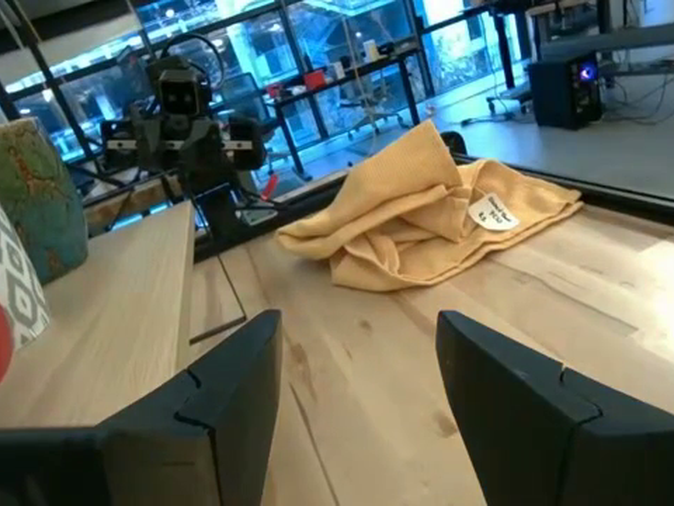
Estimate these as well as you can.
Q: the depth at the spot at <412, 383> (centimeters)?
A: The distance from the camera to the spot at <412, 383> is 34.0 centimeters.
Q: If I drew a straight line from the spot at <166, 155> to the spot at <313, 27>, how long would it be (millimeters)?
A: A string stretched from the spot at <166, 155> to the spot at <313, 27> would measure 4348 millimeters.
